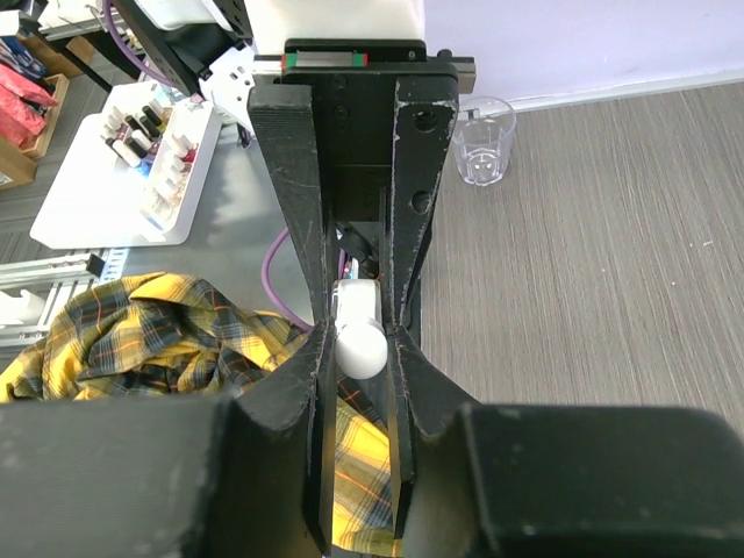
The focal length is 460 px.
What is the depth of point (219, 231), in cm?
69.4
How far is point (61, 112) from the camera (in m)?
2.424
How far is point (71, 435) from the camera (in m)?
0.032
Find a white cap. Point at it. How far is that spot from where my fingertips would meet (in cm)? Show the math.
Where the fingertips would meet: pixel (365, 333), depth ≈ 14.9 cm
White cap: pixel (360, 340), depth ≈ 12.7 cm
Ahead = object depth − fingertip depth = 12.7 − 14.9 = -2.2 cm
Right of the fingertips ≈ -0.1 cm
Down from the fingertips ≈ -0.1 cm
Total distance = √(ahead² + right² + down²) = √((-2.2)² + (-0.1)² + (-0.1)²) = 2.2 cm
